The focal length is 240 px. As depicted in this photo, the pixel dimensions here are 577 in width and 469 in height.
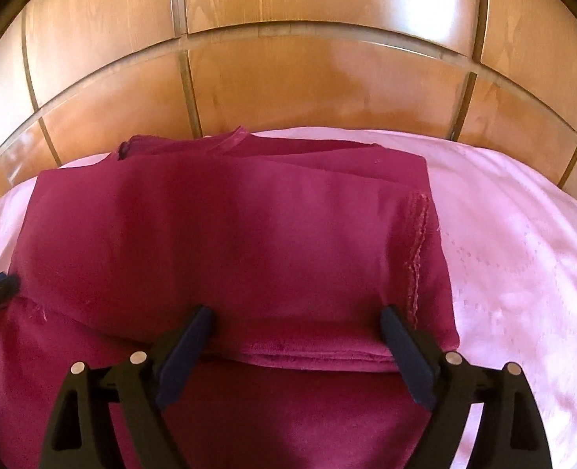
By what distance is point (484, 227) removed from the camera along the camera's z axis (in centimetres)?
15.9

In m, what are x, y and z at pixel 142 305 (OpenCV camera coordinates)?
(-0.077, 0.036, 0.106)

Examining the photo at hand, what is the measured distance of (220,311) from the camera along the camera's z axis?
4.28 inches

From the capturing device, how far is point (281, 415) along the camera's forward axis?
83 mm

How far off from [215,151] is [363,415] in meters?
0.22

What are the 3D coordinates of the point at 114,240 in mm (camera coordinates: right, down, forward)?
(-108, 2, 121)

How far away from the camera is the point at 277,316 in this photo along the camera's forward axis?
0.11 m

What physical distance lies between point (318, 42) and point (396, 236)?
253mm

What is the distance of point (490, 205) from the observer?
0.18 m

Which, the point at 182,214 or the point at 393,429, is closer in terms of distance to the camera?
the point at 393,429

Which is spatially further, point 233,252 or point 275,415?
point 233,252

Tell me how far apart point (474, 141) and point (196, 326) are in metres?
0.44

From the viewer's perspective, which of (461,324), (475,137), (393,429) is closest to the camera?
(393,429)

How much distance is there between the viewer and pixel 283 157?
16.9 cm

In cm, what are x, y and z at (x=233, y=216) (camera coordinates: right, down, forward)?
(-3.1, -1.0, 13.3)

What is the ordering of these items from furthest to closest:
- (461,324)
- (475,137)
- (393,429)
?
(475,137) → (461,324) → (393,429)

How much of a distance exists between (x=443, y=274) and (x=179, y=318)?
14.3 centimetres

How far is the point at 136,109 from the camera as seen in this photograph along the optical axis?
283 millimetres

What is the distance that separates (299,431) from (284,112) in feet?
1.09

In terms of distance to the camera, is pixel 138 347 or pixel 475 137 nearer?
pixel 138 347

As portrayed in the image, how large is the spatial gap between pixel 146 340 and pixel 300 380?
0.08 m

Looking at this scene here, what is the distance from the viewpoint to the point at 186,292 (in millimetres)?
113

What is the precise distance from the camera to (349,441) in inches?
2.95
